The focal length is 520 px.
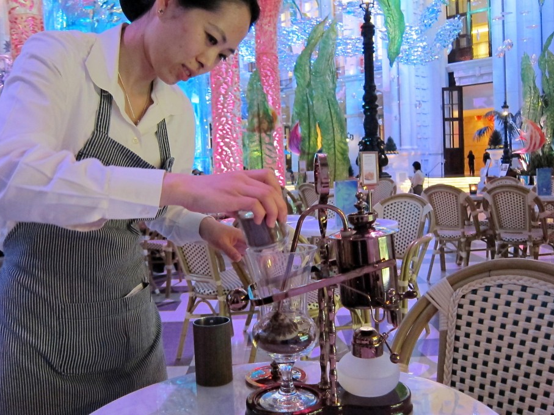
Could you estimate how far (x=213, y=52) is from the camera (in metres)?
0.88

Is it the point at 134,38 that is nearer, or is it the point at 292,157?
the point at 134,38

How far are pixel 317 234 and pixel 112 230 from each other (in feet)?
6.88

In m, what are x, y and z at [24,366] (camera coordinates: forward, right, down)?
(0.87, -0.42, 0.27)

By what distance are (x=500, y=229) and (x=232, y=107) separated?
4.32m

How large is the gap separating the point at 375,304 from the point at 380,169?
312 inches

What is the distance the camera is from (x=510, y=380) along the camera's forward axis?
1.07 m

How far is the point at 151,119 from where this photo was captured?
1.00m

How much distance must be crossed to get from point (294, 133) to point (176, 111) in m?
10.6

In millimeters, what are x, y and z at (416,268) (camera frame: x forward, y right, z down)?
(3260, 872, 384)

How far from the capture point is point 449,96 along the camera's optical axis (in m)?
18.3

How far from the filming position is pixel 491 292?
3.70 ft

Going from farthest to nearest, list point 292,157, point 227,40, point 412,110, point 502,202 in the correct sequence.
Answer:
point 292,157, point 412,110, point 502,202, point 227,40

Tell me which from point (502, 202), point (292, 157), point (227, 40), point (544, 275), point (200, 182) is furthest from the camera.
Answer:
point (292, 157)

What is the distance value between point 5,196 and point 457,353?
0.96 metres

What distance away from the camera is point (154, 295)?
4502 mm

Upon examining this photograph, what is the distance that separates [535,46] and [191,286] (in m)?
15.1

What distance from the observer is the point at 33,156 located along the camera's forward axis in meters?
0.65

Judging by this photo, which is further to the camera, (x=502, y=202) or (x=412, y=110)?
(x=412, y=110)

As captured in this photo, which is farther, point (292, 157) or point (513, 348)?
point (292, 157)

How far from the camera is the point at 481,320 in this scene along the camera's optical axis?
1.14 m

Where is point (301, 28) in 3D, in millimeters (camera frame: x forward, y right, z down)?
(11443, 537, -3934)

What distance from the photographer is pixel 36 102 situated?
776 mm
